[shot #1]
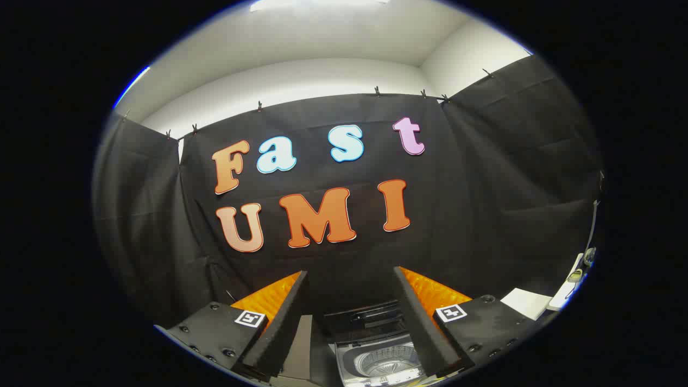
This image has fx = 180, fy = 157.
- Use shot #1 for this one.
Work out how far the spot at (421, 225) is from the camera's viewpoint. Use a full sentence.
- The camera sees the spot at (421, 225) at a depth of 974mm.
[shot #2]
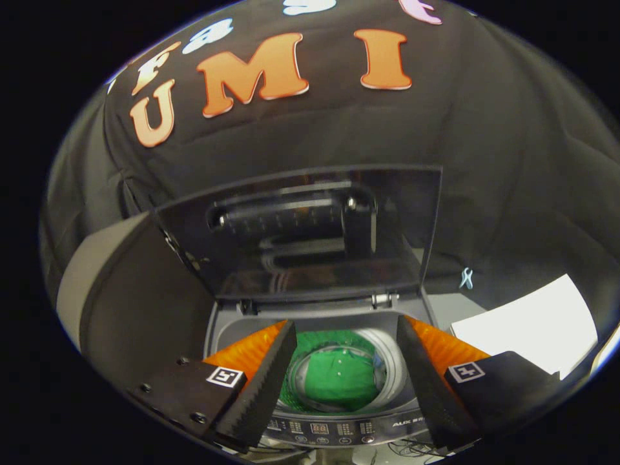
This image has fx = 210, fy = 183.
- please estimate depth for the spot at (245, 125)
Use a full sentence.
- Along the camera's viewing axis, the spot at (245, 125) is 626mm out.
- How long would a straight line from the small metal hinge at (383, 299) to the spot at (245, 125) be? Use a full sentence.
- The real-world distance between the small metal hinge at (383, 299) and the spot at (245, 125) is approximately 725mm.
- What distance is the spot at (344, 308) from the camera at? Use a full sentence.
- Measured from the camera, the spot at (344, 308) is 315mm away.
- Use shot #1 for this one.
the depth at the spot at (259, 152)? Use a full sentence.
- The distance from the camera to the spot at (259, 152) is 975mm.
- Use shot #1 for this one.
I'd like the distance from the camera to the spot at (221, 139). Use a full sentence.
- Along the camera's viewing axis, the spot at (221, 139) is 972mm out.
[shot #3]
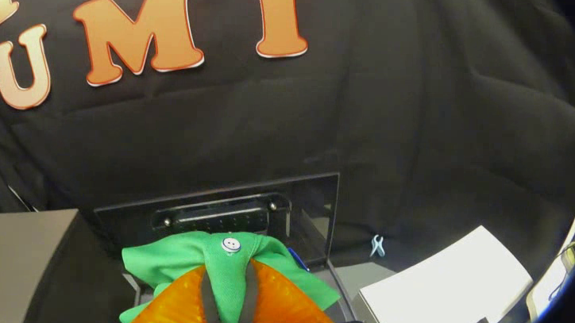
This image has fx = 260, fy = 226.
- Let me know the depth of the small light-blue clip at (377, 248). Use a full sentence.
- Looking through the camera, the small light-blue clip at (377, 248) is about 1269mm away.
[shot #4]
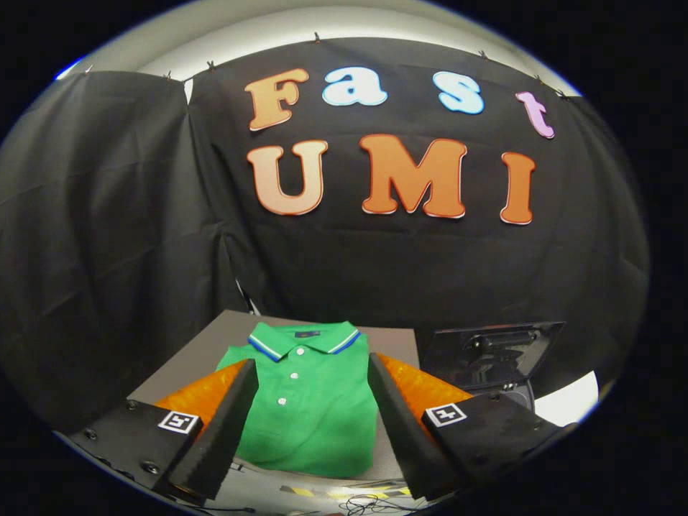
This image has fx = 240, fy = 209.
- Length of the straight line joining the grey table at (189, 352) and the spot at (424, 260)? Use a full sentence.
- The direct distance between the grey table at (189, 352) and the spot at (424, 260) works out to 834mm.
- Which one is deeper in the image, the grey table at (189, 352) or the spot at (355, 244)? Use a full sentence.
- Comparing how far the spot at (355, 244) and the grey table at (189, 352) are from the camera, the farther is the spot at (355, 244).
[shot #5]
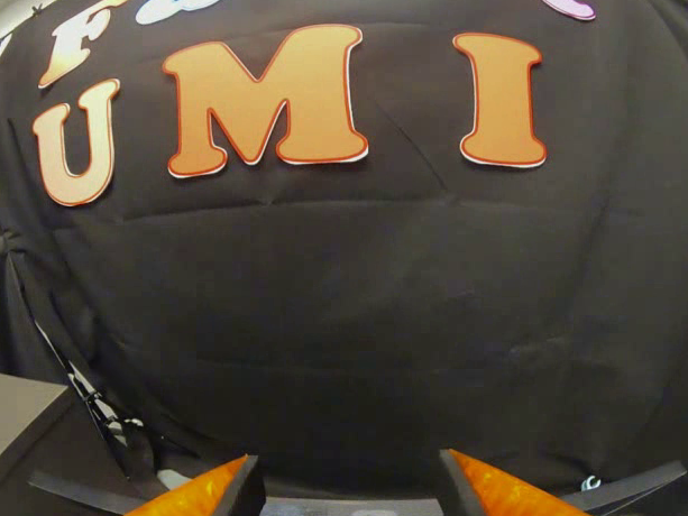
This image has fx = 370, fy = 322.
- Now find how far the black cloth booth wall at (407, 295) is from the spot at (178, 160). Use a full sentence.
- As the crow flies, the spot at (178, 160) to the black cloth booth wall at (407, 295) is 553mm.
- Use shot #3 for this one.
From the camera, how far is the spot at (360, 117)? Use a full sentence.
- The depth of the spot at (360, 117) is 932mm.
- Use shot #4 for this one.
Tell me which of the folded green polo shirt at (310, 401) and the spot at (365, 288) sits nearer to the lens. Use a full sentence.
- Out of the folded green polo shirt at (310, 401) and the spot at (365, 288), closest to the camera is the folded green polo shirt at (310, 401).
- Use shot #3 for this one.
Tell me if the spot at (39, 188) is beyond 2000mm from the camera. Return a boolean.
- False
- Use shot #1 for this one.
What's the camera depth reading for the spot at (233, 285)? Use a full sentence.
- The depth of the spot at (233, 285) is 941mm.
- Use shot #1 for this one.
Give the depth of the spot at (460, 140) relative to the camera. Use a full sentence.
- Measured from the camera, the spot at (460, 140) is 1060mm away.
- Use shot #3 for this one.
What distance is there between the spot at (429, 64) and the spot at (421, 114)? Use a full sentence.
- The distance separating the spot at (429, 64) and the spot at (421, 114) is roughly 236mm.
